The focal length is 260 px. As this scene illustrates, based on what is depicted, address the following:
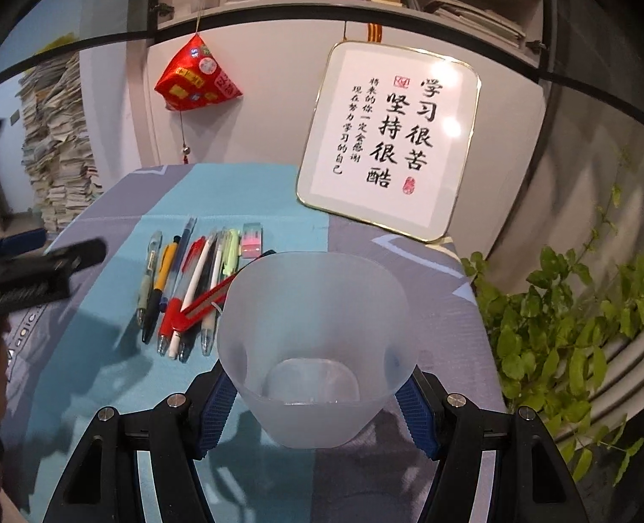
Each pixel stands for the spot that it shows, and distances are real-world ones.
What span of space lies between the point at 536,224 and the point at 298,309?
2.659ft

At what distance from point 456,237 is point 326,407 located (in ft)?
2.58

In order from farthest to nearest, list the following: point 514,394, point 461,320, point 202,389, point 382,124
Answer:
1. point 514,394
2. point 382,124
3. point 461,320
4. point 202,389

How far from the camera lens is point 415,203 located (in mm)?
284

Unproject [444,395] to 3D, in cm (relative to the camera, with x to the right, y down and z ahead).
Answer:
(4.4, 4.6, 7.7)

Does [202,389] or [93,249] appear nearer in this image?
[202,389]

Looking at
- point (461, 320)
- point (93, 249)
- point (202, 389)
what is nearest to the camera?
point (202, 389)

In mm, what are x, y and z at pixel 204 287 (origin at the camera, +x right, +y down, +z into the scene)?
(-103, 22, 212)

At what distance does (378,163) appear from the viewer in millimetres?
287

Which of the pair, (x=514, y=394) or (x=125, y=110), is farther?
(x=125, y=110)

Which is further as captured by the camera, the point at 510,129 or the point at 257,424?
the point at 510,129

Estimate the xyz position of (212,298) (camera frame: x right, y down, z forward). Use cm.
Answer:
(-8.5, 2.8, 19.0)

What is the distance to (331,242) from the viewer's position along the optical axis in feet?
0.91

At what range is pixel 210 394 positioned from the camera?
0.249 ft

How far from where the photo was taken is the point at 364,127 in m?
0.28

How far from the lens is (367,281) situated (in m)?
0.11

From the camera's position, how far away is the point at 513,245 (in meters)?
0.70

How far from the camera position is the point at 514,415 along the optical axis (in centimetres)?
5.9

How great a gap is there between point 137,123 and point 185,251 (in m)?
0.59

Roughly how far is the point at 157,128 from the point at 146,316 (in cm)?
67.2

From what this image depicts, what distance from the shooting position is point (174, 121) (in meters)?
0.56

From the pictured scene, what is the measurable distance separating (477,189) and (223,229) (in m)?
0.66

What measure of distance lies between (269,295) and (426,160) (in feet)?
0.81
